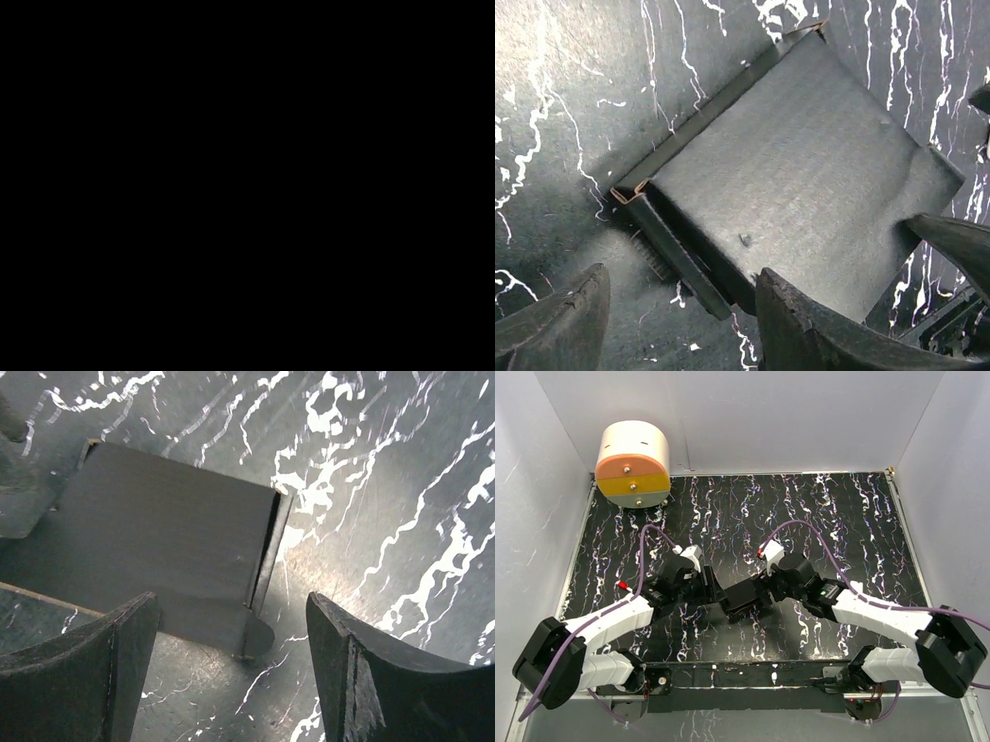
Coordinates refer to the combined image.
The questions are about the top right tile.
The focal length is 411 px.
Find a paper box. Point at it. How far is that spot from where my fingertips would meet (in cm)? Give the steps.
Where the fingertips would meet: at (680, 269), depth ≈ 14.9 cm
Paper box: at (795, 179), depth ≈ 18.5 cm
Forward = object depth − fingertip depth = 18.5 − 14.9 = 3.6 cm
Right of the fingertips ≈ 5.1 cm
Down from the fingertips ≈ -3.6 cm
Straight-line distance = √(forward² + right² + down²) = √(3.6² + 5.1² + (-3.6)²) = 7.2 cm
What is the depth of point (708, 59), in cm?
19.7
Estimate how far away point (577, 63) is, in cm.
16.4
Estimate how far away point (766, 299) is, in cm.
12.3
